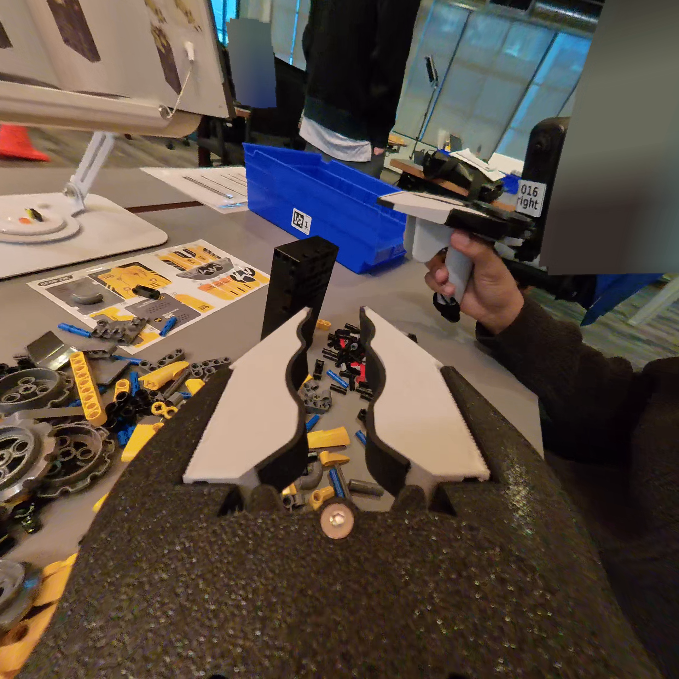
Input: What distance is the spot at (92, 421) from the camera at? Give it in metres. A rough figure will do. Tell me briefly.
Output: Along the camera's viewing axis, the spot at (92, 421) is 0.17 metres out.
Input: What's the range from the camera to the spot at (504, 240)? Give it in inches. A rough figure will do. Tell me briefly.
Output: The estimated depth of the spot at (504, 240) from the camera is 11 inches.
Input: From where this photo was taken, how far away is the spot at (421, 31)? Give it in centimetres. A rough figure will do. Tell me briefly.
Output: The spot at (421, 31) sits 493 centimetres from the camera.
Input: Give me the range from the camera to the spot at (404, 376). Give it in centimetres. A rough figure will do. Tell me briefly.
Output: From the lens, the spot at (404, 376) is about 9 centimetres away.
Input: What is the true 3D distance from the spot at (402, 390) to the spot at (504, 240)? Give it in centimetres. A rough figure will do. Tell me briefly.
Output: A string stretched from the spot at (402, 390) to the spot at (504, 240) would measure 26 centimetres.
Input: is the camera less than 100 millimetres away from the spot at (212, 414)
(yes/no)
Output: yes
